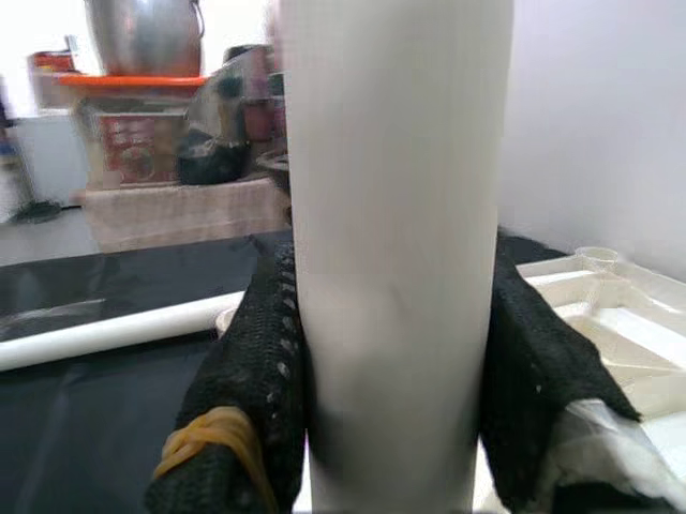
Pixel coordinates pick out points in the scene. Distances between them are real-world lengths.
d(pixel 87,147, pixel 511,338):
1210 mm
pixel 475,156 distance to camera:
59 mm
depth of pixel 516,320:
65 mm
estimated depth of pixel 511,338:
63 mm
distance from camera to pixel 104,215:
1044 mm
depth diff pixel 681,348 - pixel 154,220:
-682 mm
